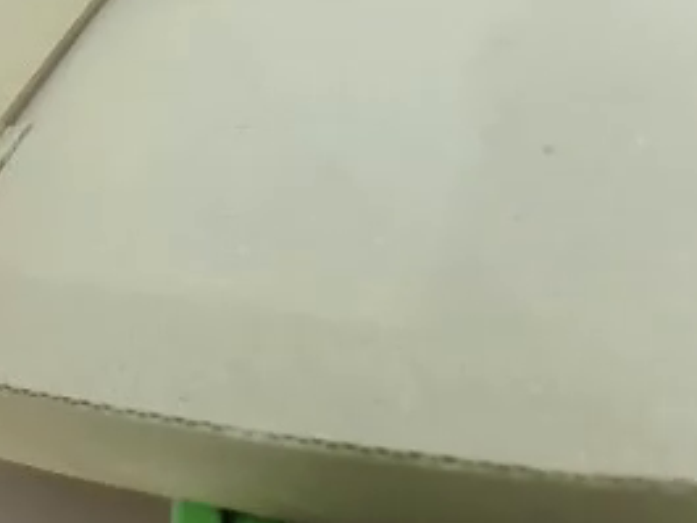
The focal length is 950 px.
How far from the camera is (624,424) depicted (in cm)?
11.1

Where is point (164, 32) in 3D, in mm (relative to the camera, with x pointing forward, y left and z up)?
(237, 47, 59)

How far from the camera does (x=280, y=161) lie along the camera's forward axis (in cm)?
17.8

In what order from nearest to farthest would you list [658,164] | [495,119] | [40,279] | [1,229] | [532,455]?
[532,455], [658,164], [495,119], [40,279], [1,229]

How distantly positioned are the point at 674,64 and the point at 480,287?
0.159ft

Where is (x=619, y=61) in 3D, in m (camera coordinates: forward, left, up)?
(0.151, -0.045, 0.032)

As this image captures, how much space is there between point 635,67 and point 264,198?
7.0cm

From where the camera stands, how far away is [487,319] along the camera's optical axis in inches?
5.21

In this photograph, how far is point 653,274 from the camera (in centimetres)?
12.3

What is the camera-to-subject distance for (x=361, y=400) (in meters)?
0.133

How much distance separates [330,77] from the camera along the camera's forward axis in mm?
189

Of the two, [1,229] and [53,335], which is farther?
[1,229]

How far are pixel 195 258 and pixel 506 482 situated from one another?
8.7 cm

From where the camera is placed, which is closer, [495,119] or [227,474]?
[227,474]

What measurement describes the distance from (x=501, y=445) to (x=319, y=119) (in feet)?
0.276

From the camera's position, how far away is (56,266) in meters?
0.189

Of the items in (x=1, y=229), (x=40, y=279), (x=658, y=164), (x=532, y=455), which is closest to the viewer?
(x=532, y=455)

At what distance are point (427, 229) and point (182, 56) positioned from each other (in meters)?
0.101

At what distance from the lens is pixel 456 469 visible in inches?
3.98

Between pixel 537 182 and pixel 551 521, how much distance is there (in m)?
0.057

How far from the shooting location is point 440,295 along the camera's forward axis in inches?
5.48

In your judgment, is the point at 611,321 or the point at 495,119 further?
the point at 495,119

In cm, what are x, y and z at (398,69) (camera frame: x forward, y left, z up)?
(17.9, -1.0, 3.6)
